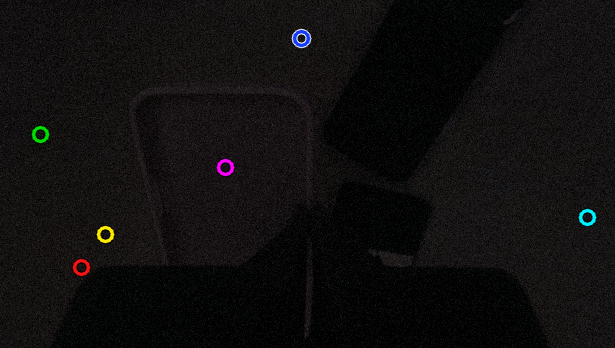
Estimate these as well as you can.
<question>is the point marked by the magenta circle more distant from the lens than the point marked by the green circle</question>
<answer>no</answer>
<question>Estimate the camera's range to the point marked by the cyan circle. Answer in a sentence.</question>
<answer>Along the camera's viewing axis, the point marked by the cyan circle is 22.5 cm out.</answer>
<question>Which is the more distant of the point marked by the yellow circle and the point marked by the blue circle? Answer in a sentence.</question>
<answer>As for the point marked by the yellow circle and the point marked by the blue circle, the farther away is the point marked by the yellow circle.</answer>
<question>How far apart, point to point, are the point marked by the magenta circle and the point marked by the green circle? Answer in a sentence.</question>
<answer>The point marked by the magenta circle and the point marked by the green circle sit about 18.5 cm from each other.</answer>
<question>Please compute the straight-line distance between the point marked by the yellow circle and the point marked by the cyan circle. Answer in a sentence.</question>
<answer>The direct distance between the point marked by the yellow circle and the point marked by the cyan circle works out to 36.3 cm.</answer>
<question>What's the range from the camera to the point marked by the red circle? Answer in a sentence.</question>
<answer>Looking through the camera, the point marked by the red circle is about 25.4 cm away.</answer>
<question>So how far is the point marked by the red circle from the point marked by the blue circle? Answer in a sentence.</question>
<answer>The point marked by the red circle and the point marked by the blue circle are 24.9 cm apart.</answer>
